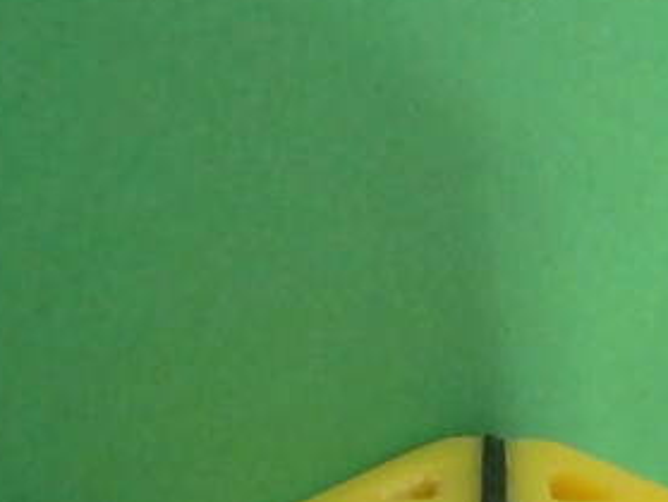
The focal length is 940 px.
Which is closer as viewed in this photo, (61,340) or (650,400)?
(61,340)

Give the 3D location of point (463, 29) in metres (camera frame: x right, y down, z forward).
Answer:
(0.011, -0.019, 0.081)

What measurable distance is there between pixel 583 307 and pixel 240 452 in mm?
37

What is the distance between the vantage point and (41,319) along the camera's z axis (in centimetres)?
7.3

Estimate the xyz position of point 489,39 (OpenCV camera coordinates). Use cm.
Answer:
(1.4, -1.9, 8.2)

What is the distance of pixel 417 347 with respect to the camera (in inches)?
3.46

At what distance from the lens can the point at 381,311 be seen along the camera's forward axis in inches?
3.35

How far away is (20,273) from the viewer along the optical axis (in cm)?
7.1

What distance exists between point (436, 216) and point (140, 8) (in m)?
0.031

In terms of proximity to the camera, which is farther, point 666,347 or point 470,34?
point 666,347

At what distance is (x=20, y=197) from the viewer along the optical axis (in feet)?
0.229

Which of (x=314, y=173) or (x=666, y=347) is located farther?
(x=666, y=347)

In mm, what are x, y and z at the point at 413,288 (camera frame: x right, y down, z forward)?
(7, 3, 86)

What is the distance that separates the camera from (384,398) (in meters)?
0.088

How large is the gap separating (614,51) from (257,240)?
40 mm

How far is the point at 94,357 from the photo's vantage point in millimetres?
75

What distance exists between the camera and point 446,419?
0.092m

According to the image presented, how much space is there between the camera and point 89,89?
0.070 metres

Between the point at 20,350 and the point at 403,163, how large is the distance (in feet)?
0.108
